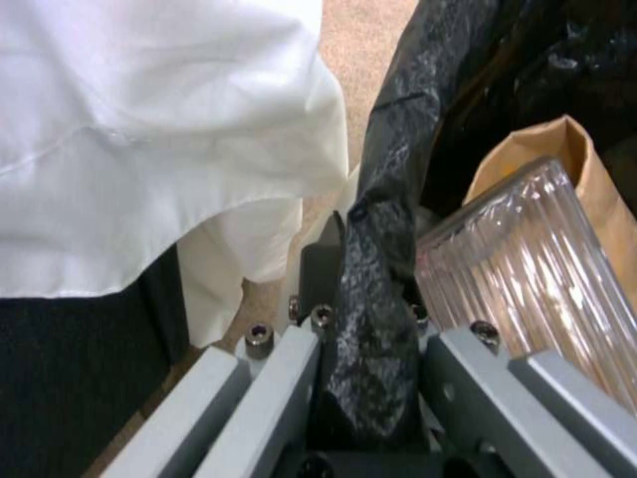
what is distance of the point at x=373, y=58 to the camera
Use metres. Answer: 0.800
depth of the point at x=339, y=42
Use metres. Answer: 0.799
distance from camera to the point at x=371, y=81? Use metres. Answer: 0.757
